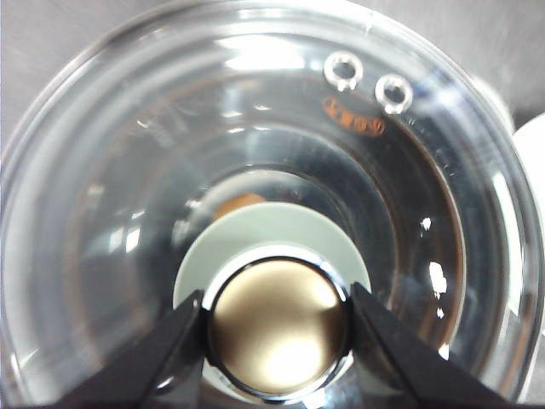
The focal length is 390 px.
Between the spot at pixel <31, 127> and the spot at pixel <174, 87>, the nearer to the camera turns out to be the spot at pixel <31, 127>.
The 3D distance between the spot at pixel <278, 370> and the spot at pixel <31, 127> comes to 0.156 m.
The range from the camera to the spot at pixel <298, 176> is 0.288 m.
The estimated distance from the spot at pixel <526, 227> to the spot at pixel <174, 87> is 0.182 m.
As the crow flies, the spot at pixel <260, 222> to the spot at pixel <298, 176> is 0.173 m.
